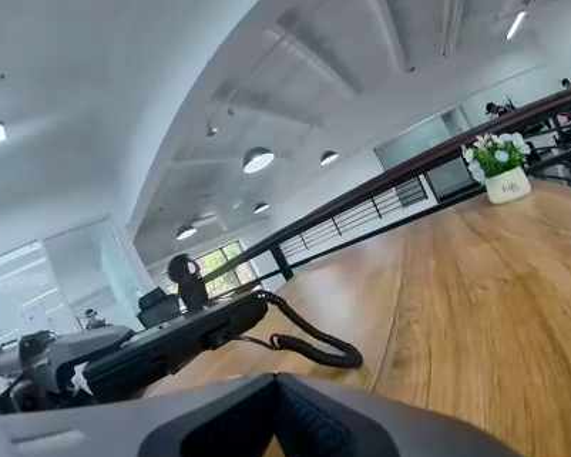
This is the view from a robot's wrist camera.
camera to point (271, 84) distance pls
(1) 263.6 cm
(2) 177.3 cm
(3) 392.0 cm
3
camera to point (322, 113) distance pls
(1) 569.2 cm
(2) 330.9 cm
1
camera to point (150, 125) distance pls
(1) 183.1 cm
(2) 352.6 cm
1
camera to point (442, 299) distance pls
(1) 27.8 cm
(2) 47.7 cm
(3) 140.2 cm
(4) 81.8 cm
1
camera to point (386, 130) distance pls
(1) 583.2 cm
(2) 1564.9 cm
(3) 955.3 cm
1
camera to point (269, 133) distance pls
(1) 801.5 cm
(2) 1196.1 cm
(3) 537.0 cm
3
